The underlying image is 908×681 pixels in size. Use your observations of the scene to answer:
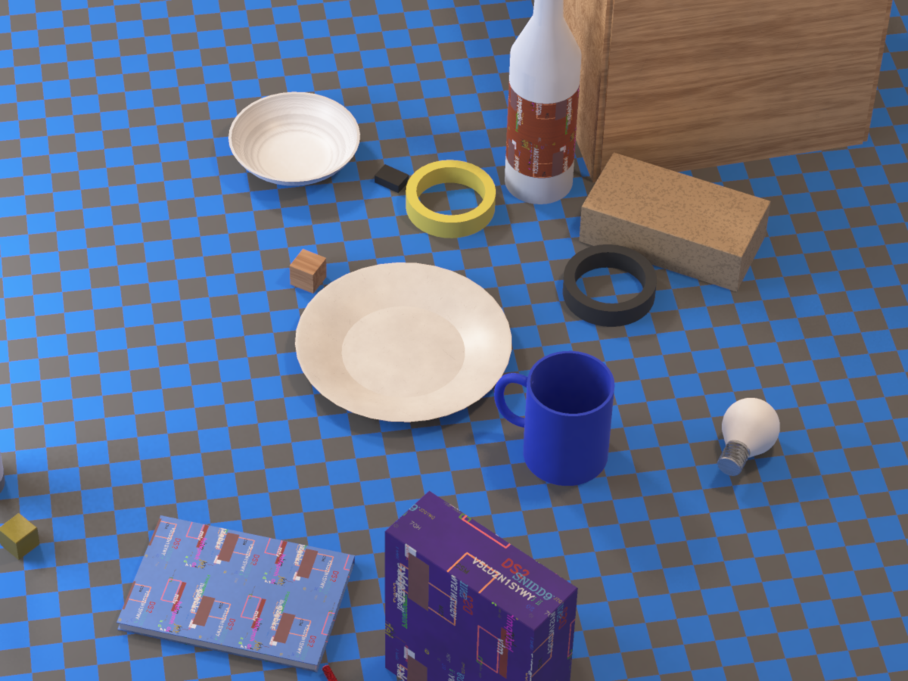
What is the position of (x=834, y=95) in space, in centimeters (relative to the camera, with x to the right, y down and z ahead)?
(42.3, -27.2, 296.3)

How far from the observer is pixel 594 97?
9.542ft

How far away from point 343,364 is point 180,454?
0.662 ft

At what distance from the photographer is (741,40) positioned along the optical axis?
112.89 inches

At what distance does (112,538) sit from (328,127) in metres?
0.614

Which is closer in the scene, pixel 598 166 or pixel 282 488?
pixel 282 488

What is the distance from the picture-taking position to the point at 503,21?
3163mm

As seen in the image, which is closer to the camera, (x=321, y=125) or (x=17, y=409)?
(x=17, y=409)

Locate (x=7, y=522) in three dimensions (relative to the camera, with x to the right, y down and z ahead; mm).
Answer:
(-435, 177, 2602)

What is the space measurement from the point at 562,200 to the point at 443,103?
8.06 inches

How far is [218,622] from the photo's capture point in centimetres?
254.4

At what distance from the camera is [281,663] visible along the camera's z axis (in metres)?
2.526

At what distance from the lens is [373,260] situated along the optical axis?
289.1 centimetres

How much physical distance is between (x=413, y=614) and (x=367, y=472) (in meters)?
0.291

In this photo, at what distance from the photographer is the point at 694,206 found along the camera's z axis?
2.878 m

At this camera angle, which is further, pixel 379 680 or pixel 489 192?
pixel 489 192

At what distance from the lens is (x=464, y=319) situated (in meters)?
2.823
